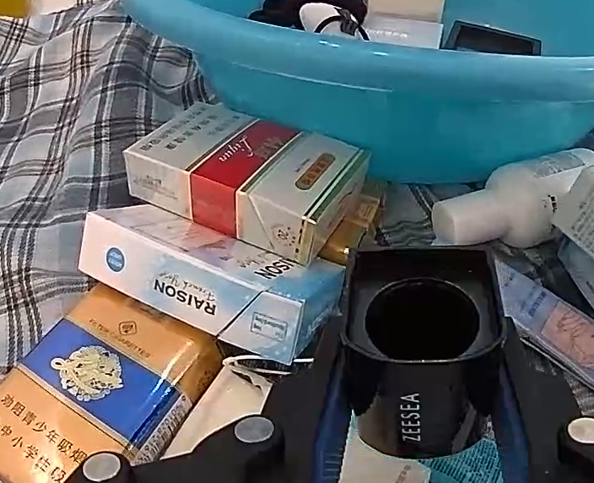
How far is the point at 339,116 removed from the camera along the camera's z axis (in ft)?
0.676

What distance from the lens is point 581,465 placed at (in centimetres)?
6.5

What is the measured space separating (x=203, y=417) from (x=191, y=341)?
0.026m

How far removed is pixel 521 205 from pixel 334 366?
14.4 centimetres

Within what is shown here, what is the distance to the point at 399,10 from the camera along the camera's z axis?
1.154 feet

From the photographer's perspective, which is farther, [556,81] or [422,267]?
[556,81]

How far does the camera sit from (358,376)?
3.74 inches

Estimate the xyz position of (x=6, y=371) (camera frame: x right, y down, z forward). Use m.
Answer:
(-0.118, 0.052, 0.179)

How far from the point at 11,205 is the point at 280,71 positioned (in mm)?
170

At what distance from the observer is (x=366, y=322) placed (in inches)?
3.92

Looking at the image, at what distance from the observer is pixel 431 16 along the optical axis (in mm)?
350

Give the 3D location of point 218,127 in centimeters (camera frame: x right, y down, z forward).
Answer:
(-3.5, -4.8, 22.1)

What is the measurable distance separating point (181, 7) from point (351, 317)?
0.490ft

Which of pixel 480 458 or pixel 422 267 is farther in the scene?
pixel 480 458

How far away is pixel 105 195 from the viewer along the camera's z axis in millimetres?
238

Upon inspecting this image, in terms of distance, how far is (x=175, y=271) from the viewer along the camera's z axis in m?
0.167

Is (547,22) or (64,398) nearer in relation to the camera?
(64,398)

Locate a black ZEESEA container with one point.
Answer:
(421, 352)
